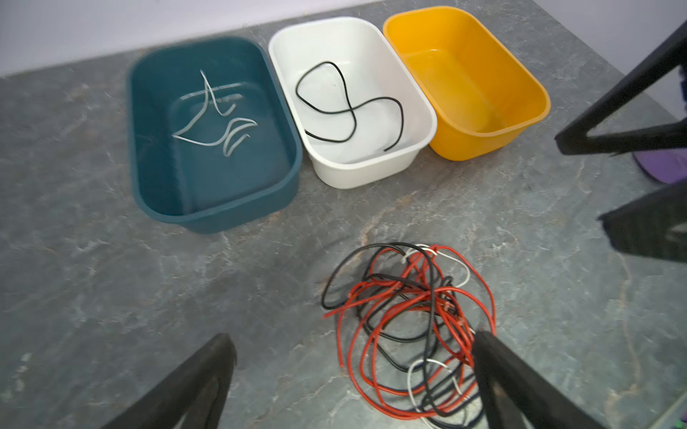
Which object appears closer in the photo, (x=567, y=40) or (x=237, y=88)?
(x=237, y=88)

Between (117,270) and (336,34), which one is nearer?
(117,270)

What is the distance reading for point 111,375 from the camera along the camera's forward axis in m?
0.224

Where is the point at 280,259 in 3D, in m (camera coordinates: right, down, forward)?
(-0.077, 0.052, 0.276)

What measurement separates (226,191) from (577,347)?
43.0 cm

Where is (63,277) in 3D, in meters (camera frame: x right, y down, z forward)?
(-0.301, 0.065, 0.255)

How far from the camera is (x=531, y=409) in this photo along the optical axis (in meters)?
0.065

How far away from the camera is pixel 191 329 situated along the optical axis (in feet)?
0.796

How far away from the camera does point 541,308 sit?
0.272m

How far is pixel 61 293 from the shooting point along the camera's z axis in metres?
0.248

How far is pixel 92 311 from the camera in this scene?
24.4cm

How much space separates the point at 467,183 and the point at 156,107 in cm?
42.8

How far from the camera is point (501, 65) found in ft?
1.191

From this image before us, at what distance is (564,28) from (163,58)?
751 millimetres

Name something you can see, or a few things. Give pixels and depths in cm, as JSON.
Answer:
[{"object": "teal tub", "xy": [223, 219], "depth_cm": 24.6}]

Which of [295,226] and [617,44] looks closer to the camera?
[295,226]

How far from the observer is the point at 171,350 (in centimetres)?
23.4

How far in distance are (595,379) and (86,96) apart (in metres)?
0.723
